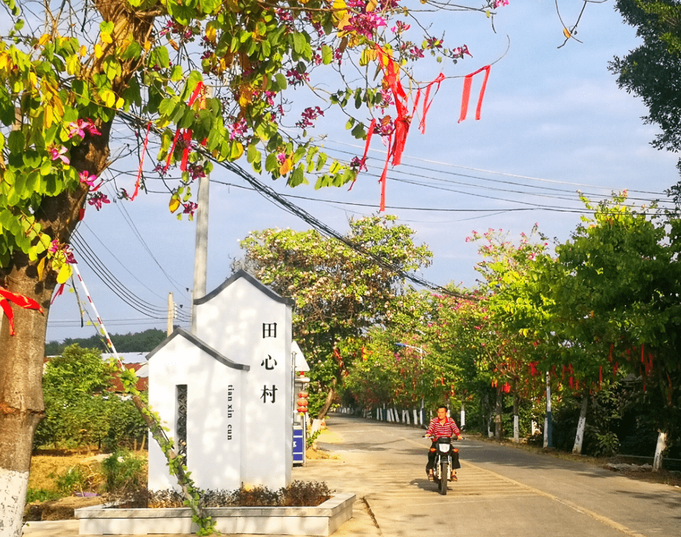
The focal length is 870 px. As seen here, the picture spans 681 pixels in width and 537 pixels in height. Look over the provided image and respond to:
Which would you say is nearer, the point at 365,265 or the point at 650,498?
the point at 650,498

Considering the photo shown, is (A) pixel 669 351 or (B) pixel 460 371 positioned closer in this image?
(A) pixel 669 351

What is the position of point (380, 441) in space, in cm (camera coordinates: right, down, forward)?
(191, 817, 4111)

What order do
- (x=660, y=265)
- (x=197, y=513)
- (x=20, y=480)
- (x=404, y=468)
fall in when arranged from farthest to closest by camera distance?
1. (x=404, y=468)
2. (x=660, y=265)
3. (x=197, y=513)
4. (x=20, y=480)

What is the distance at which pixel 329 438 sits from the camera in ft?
144

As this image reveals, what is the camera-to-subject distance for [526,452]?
1263 inches

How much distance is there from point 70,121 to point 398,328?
32.8 meters

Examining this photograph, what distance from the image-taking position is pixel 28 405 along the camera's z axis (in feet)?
17.5

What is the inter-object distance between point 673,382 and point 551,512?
9.88 meters

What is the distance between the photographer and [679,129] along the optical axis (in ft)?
85.1

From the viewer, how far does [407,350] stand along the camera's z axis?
206 feet

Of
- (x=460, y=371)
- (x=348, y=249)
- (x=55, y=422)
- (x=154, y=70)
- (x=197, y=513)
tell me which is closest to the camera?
(x=154, y=70)

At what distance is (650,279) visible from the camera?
66.0 ft

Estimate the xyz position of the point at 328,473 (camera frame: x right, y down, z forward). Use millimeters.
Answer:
(-308, 5325, 22529)

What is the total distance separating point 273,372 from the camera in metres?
14.6

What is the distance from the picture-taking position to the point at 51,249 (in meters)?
5.33

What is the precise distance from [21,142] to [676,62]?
24235 mm

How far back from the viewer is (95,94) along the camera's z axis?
5622mm

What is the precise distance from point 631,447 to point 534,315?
635 centimetres

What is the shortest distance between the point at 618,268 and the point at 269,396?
31.4ft

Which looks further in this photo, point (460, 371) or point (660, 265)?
point (460, 371)

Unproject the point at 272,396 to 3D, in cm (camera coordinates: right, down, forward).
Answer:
(-114, 214, 1447)

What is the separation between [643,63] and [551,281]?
790cm
